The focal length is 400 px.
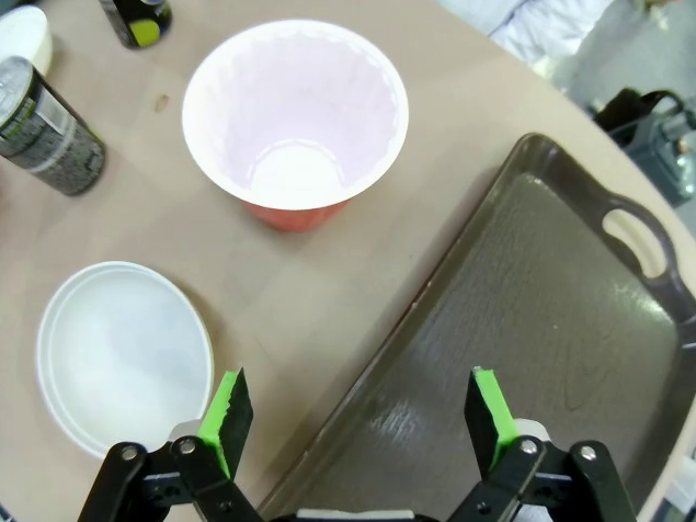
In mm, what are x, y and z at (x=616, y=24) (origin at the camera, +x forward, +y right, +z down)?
(1213, 1148, -1026)

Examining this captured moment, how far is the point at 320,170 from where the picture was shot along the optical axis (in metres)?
0.261

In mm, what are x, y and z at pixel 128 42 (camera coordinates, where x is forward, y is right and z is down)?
(258, -180, -180)

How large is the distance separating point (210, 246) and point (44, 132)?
13.1 centimetres

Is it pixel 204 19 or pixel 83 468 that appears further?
pixel 204 19

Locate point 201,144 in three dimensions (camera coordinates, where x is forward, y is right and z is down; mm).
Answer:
(161, -64, -51)

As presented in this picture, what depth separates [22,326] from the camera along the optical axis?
8.76 inches

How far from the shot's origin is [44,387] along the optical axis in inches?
7.63

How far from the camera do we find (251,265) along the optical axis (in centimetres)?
25.1

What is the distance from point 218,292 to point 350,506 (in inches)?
6.49

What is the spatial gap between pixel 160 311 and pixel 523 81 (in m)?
0.342

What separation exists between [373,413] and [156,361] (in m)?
0.144

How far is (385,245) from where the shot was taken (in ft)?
0.864

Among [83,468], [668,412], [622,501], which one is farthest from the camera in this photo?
[668,412]

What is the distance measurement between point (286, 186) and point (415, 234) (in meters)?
0.092

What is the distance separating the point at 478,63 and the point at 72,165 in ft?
1.057

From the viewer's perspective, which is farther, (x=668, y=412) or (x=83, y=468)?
(x=668, y=412)

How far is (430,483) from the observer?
0.771 ft

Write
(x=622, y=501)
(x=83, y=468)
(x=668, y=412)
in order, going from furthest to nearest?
(x=668, y=412), (x=83, y=468), (x=622, y=501)

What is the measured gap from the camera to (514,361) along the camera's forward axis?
0.840 feet

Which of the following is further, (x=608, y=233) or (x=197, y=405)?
(x=608, y=233)

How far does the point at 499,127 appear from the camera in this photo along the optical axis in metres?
0.291

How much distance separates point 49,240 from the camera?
0.236 m
